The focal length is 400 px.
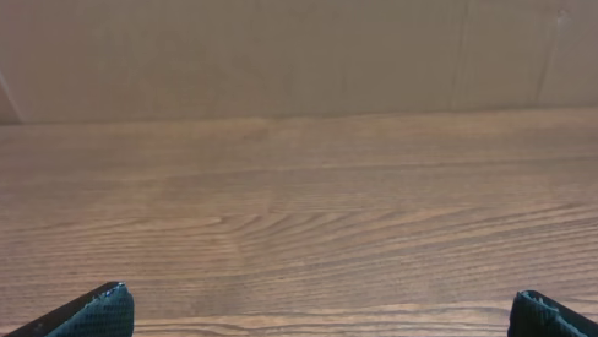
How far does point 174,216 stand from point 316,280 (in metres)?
0.17

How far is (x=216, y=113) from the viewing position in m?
0.62

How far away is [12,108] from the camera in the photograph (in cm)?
62.2

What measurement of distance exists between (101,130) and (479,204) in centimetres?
52.8

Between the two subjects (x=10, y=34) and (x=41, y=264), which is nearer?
(x=41, y=264)

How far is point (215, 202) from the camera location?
429 mm

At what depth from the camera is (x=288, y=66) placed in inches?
22.89

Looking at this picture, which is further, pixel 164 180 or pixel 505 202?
pixel 164 180

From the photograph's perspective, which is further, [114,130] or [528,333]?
[114,130]

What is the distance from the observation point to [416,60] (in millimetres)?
576

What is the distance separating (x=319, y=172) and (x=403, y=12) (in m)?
0.26

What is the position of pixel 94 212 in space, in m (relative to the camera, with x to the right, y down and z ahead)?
(-0.211, 0.046, 0.425)

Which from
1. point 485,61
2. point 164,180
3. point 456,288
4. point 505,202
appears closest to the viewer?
point 456,288

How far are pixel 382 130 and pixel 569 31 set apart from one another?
31.3cm

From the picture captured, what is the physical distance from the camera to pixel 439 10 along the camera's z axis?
21.14 inches

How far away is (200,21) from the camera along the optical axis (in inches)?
21.54

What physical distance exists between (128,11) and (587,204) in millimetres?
600

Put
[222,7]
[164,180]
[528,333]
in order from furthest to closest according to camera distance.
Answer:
[222,7] > [164,180] > [528,333]

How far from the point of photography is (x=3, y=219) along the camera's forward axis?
0.42m

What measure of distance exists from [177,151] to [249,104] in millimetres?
138

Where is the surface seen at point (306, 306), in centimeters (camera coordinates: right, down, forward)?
(0.6, 10.5, 30.4)

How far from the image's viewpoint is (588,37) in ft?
1.83

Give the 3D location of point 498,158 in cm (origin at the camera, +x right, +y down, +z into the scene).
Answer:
(24.9, -1.2, 48.1)
